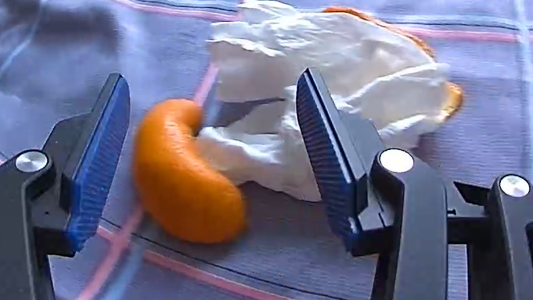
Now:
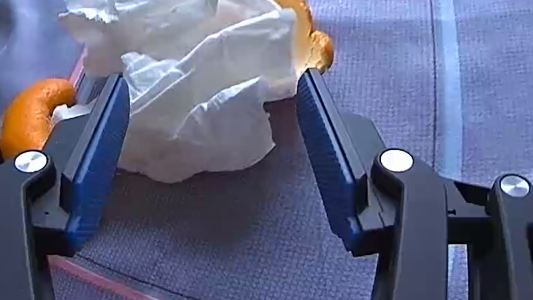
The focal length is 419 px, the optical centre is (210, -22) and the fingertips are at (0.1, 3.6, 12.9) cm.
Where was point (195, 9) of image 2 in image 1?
[354, 54]
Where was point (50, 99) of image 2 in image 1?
[187, 119]
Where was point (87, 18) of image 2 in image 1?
[244, 49]
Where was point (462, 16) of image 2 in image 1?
out of view
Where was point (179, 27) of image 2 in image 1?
[340, 68]
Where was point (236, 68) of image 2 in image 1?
[393, 106]
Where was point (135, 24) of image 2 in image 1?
[298, 61]
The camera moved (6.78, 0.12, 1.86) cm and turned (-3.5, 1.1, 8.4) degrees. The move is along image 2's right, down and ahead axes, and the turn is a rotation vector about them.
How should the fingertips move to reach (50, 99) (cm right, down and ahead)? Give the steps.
Same point in image 1: (187, 119)
Lens distortion: too large to triangulate
Depth ≈ 17.6 cm
Right of the camera ≈ -7.3 cm
Down from the camera ≈ 5.5 cm
Offset = (right, down, depth) − fingertips = (-7.3, 5.5, 17.6) − (0.1, 3.6, 12.9) = (-7.4, 1.9, 4.7) cm
Between the fingers? no
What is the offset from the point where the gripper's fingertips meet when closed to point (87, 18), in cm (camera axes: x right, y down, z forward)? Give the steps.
Same point in image 1: (244, 49)
Lens distortion: small
Corrected for the turn = (244, 49) rotated by (3.5, -1.1, -8.4) degrees = (244, 18)
Parallax in x = 244 − 87 = 157 px
Pixels from centre = 244 − 210 = 34 px
Depth = (focal length × move right − pixels from centre × move ahead) ÷ parallax = (419 × 6.78 − 34 × 1.86) ÷ 157 = (2840.82 − 63.24) ÷ 157 = 2777.58 ÷ 157 = 17.7 cm
Right of the camera ≈ -5.3 cm
Down from the camera ≈ 1.8 cm
Offset = (right, down, depth) − fingertips = (-5.3, 1.8, 17.7) − (0.1, 3.6, 12.9) = (-5.4, -1.8, 4.8) cm
Between the fingers? no
